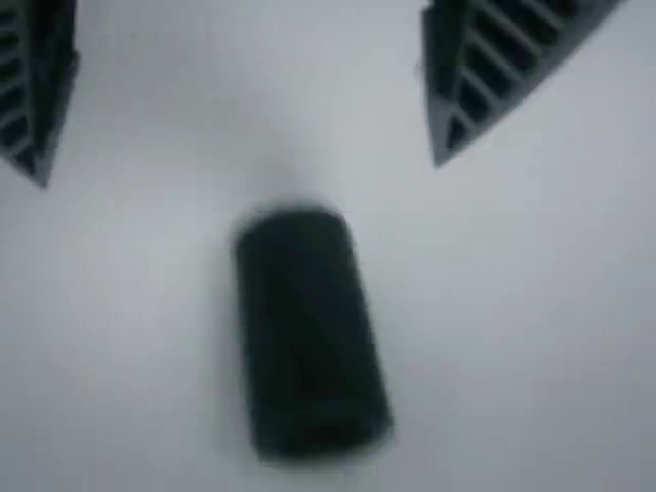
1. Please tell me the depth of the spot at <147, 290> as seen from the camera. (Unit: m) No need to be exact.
0.19 m
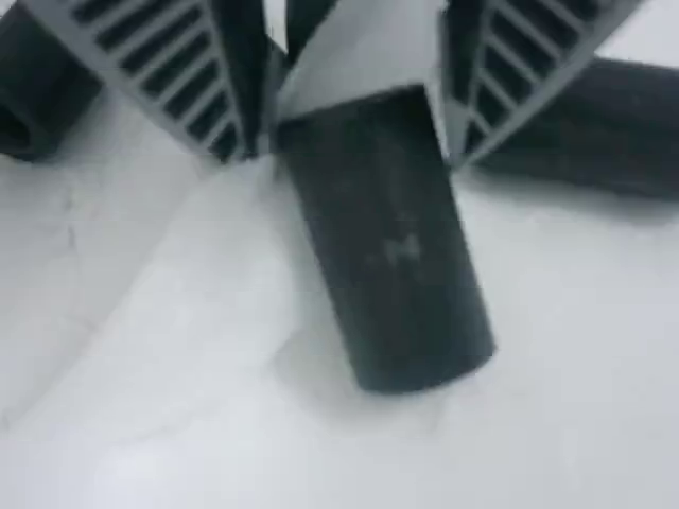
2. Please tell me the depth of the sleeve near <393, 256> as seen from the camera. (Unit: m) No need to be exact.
0.11 m
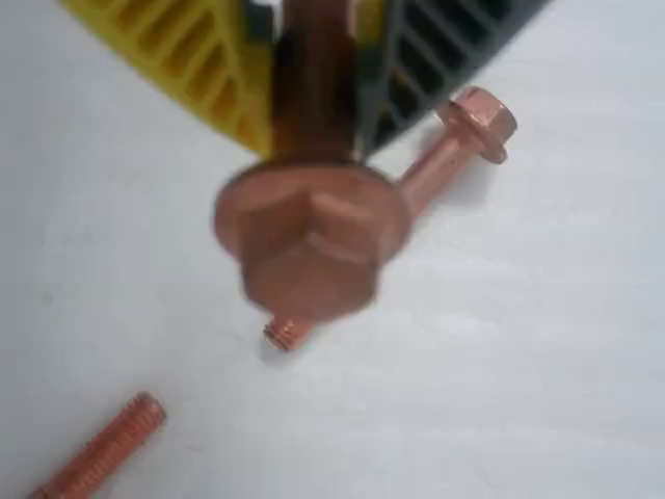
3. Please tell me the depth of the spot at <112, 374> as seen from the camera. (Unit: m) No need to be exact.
0.25 m
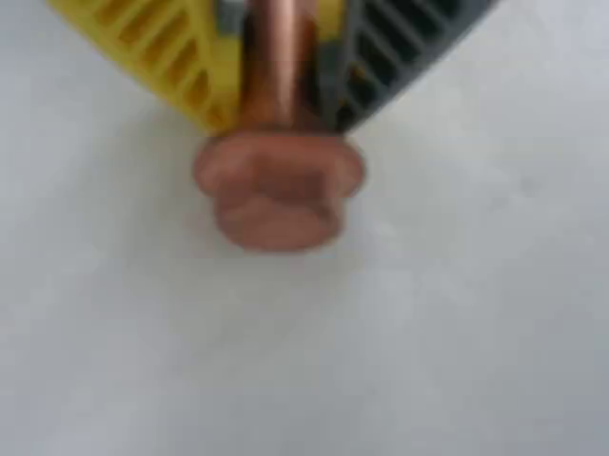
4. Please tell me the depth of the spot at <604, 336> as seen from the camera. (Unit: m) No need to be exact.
0.12 m
